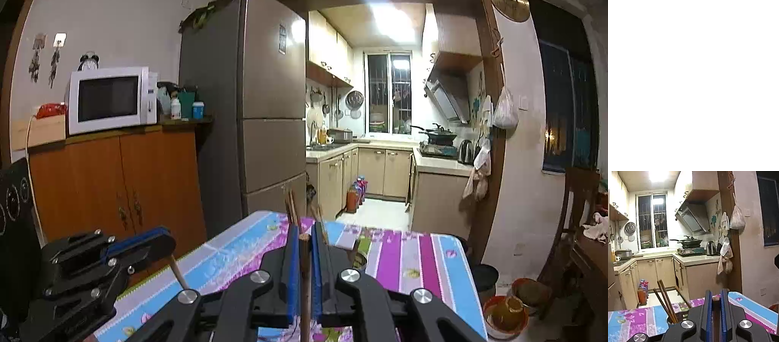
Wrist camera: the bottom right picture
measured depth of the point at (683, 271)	2.037 m
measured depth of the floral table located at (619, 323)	0.596 m
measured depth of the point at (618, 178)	2.200 m
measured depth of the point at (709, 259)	1.891 m
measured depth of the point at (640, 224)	3.571 m
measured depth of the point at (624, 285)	1.816 m
